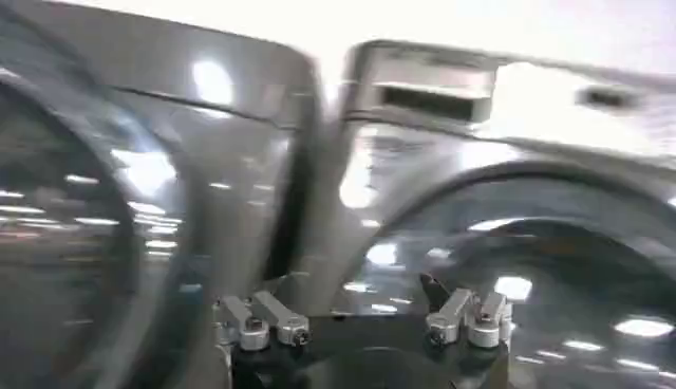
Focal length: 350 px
The camera depth at the point at (652, 301) is 17.3 inches.
From the point at (652, 301) to the point at (18, 251) it is 34.3 inches.
From the look of it, the point at (466, 251) is 19.3 inches from the camera.
The image puts the point at (212, 91) at a depth of 21.7 inches.
